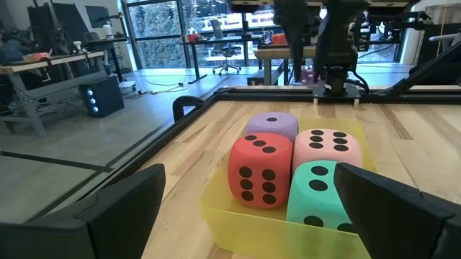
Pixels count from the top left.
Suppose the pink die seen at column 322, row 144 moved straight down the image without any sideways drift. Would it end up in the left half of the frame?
No.
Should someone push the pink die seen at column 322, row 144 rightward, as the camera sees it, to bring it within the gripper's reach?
No.
